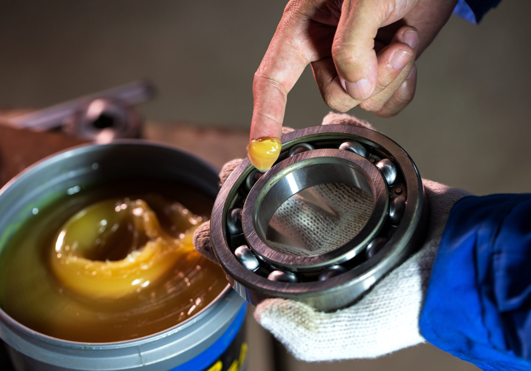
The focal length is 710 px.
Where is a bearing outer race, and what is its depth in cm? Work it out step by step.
Pixel: (352, 277)
Opposite edges: (226, 274), (422, 188)
Apparent size = sqrt((422 - 226)^2 + (274 - 188)^2) = 214 px
Actual size: about 12.4 cm
Depth = focal length * actual size / apparent size = 710 * 12.4 / 214 = 41.1 cm
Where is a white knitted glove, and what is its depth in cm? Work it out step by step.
Pixel: (375, 308)
Opposite edges: (288, 348), (468, 193)
Apparent size = sqrt((468 - 288)^2 + (348 - 193)^2) = 238 px
Actual size: about 13.6 cm
Depth = focal length * actual size / apparent size = 710 * 13.6 / 238 = 40.6 cm
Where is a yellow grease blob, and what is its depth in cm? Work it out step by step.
Pixel: (111, 243)
Opposite edges: (51, 259), (191, 238)
Apparent size = sqrt((191 - 51)^2 + (259 - 238)^2) = 142 px
Actual size: about 11.0 cm
Depth = focal length * actual size / apparent size = 710 * 11.0 / 142 = 55.0 cm
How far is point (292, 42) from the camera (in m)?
0.500
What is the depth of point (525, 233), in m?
0.383
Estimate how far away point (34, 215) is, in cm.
58.1
